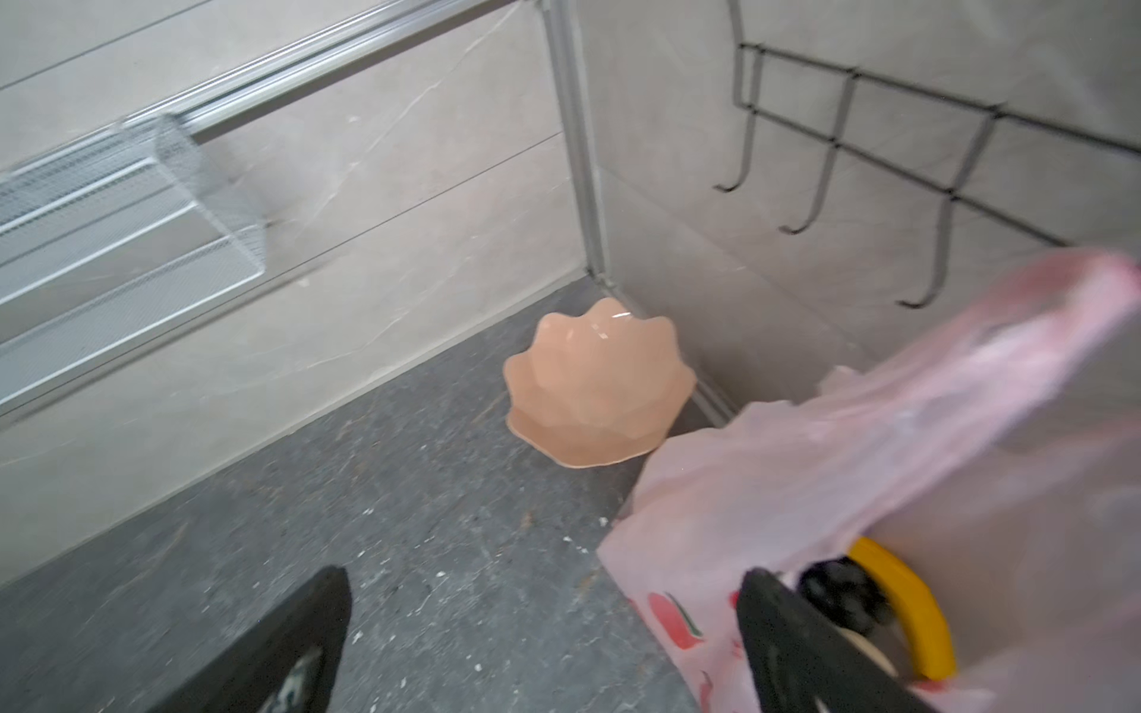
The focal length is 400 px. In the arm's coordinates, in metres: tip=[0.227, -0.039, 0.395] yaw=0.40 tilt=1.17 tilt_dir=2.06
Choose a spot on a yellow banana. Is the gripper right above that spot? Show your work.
Yellow banana: at (920, 599)
Spot straight below the gripper: (624, 678)
Offset right in the picture: about 0.251 m
Offset up in the picture: about 0.042 m
Picture right, in the arm's axes = (cos(yaw), sin(yaw)) = (cos(0.40), sin(0.40)) = (0.921, 0.389)
Picture up, in the arm's axes = (-sin(yaw), cos(yaw)) = (-0.389, 0.921)
Move = offset right * picture right + offset up * picture up = 0.251 * (0.921, 0.389) + 0.042 * (-0.389, 0.921) = (0.215, 0.136) m
Target = tip + move = (0.227, -0.039) + (0.215, 0.136) = (0.442, 0.097) m
Length of the move = sqrt(0.215^2 + 0.136^2) = 0.254 m
Lined up (within 0.02 m)? 0.254 >= 0.02, so no
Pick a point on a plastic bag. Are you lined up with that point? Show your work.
Plastic bag: at (865, 444)
Spot straight below the gripper: (624, 678)
Offset right in the picture: about 0.104 m
Offset up in the picture: about 0.042 m
Picture right, in the arm's axes = (cos(yaw), sin(yaw)) = (cos(0.40), sin(0.40)) = (0.921, 0.389)
Picture up, in the arm's axes = (-sin(yaw), cos(yaw)) = (-0.389, 0.921)
Move = offset right * picture right + offset up * picture up = 0.104 * (0.921, 0.389) + 0.042 * (-0.389, 0.921) = (0.079, 0.079) m
Target = tip + move = (0.227, -0.039) + (0.079, 0.079) = (0.306, 0.040) m
Length of the move = sqrt(0.079^2 + 0.079^2) = 0.112 m
Lined up (within 0.02 m)? 0.112 >= 0.02, so no
